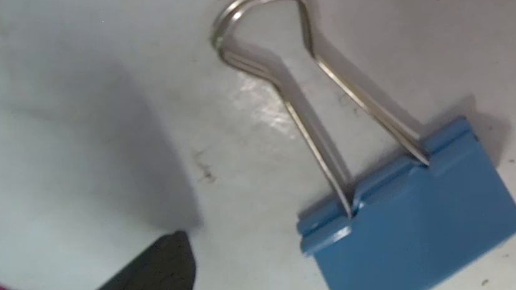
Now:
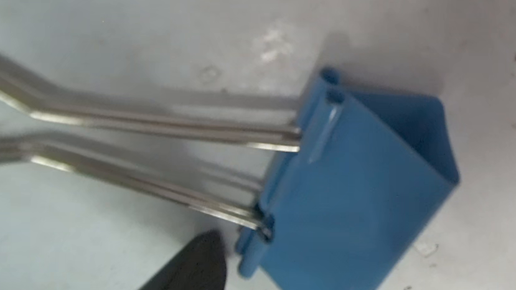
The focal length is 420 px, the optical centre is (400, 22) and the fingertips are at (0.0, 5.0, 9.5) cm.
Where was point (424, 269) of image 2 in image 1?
[499, 260]
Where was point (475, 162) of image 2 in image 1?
out of view
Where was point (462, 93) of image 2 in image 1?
out of view
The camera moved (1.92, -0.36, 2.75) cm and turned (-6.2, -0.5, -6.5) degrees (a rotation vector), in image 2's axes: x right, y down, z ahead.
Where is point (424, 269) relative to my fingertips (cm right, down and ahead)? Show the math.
Same point in image 1: (499, 260)
Lens distortion: small
With the camera's turn undone = (499, 260) rotated by (6.2, 0.5, 6.5) degrees = (474, 213)
Shift in y = 213 − 269 = -56 px
Pixels from centre = 213 − 22 = 191 px
Depth = (focal length × move down − pixels from centre × move ahead) ÷ shift = (420 × (-0.36) − 191 × 2.75) ÷ (-56) = (-151.2 − 525.25) ÷ (-56) = -676.45 ÷ (-56) = 12.1 cm
Right of the camera ≈ 0.7 cm
Down from the camera ≈ 6.7 cm
From the fingertips = (right, down, depth) − fingertips = (0.7, 6.7, 12.1) − (0.0, 5.0, 9.5) = (0.7, 1.7, 2.6) cm
If I closed now, would that point be between the fingertips? no
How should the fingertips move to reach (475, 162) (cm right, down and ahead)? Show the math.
Same point in image 1: out of view, so can't triangulate
Estimated depth ≈ 9.6 cm
Right of the camera ≈ 1.7 cm
Down from the camera ≈ 3.0 cm
From the fingertips = (right, down, depth) − fingertips = (1.7, 3.0, 9.6) − (0.0, 5.0, 9.5) = (1.7, -2.0, 0.1) cm
If I closed now, would that point be between the fingertips? maybe
